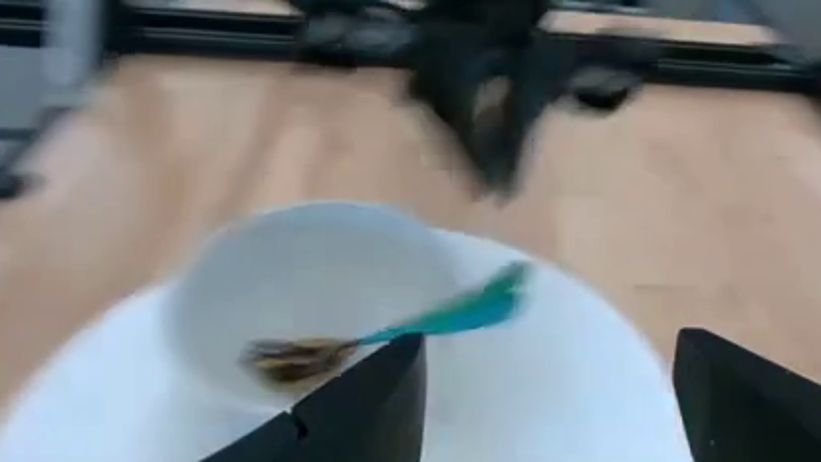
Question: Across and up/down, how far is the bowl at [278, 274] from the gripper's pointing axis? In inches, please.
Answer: 5.1 inches to the left; 3.5 inches down

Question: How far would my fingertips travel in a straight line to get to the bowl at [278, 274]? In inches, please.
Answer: roughly 11.2 inches

